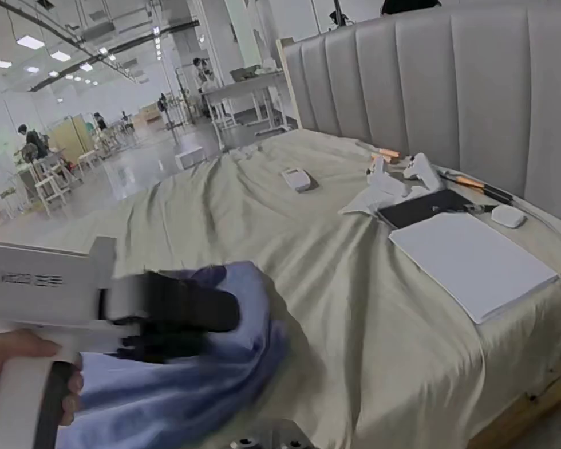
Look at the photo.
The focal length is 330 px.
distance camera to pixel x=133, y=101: 650.1 cm
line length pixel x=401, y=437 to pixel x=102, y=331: 27.9 cm
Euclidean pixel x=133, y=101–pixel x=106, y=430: 757.2 cm
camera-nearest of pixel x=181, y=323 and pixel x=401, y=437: pixel x=181, y=323
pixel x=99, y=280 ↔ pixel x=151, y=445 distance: 16.5 cm
